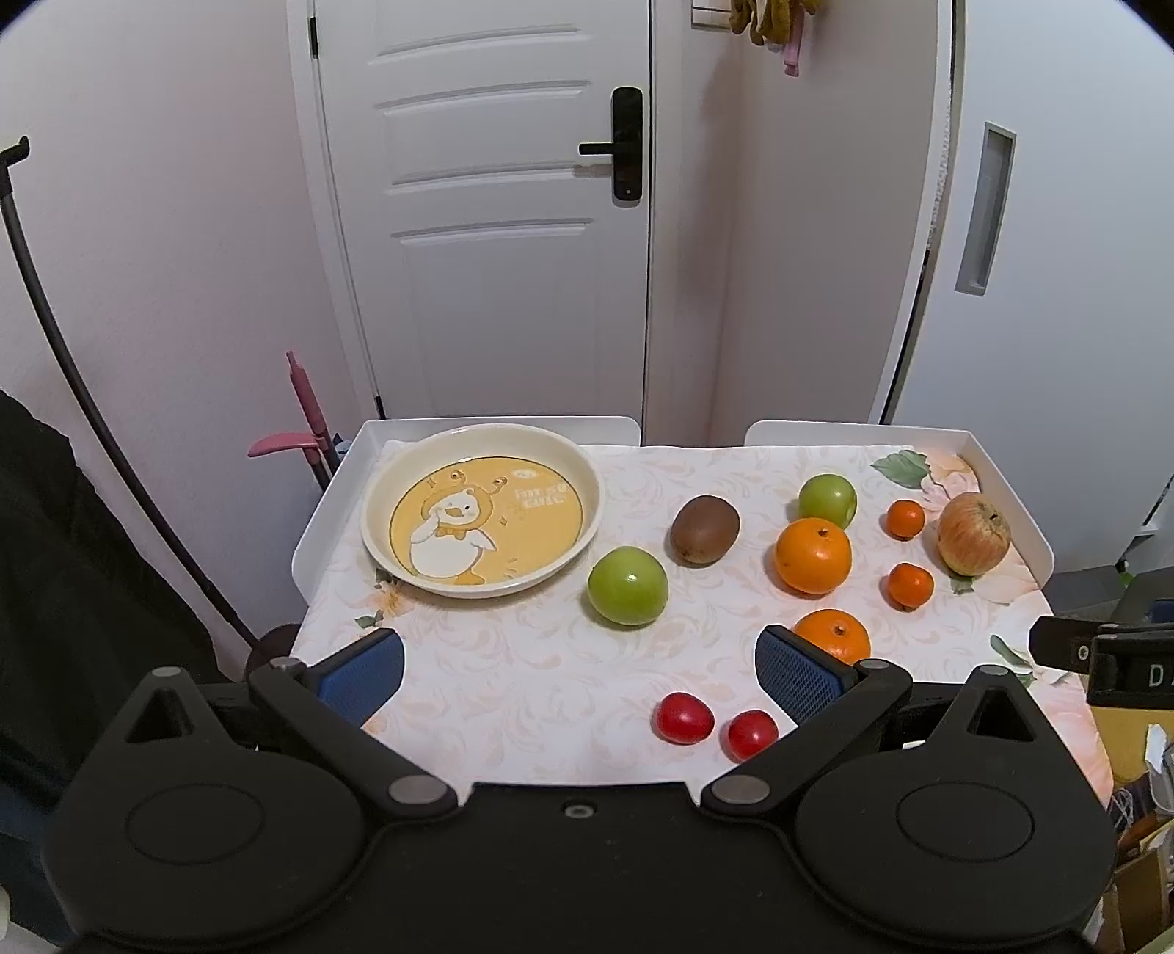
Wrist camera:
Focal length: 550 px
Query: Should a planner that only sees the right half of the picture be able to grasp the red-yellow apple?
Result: yes
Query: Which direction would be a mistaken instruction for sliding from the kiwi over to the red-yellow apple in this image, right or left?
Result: left
